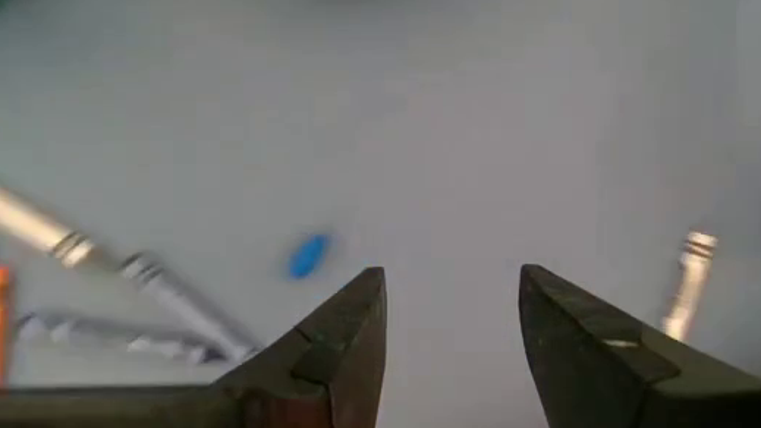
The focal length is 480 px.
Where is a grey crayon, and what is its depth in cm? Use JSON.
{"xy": [60, 327], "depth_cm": 21.3}
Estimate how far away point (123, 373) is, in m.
0.223
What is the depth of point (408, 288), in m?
0.232
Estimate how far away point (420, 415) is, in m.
0.238
